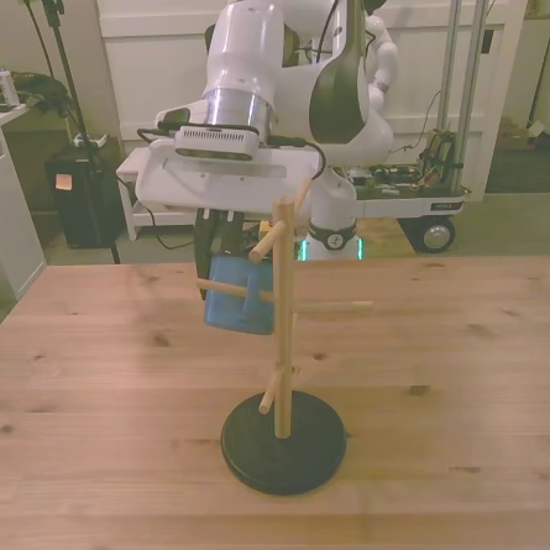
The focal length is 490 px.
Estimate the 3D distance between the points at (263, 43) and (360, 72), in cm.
12.5
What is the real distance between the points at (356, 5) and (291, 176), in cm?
29.3
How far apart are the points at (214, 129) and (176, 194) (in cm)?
8.3
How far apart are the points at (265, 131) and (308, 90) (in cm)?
9.1
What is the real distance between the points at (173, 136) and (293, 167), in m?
0.141
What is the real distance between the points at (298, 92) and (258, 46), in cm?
7.6
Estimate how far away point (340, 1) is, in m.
0.651
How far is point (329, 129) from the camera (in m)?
0.594
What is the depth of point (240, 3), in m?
0.553
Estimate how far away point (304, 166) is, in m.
0.529
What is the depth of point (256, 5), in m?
0.548
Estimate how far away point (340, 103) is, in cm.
57.3
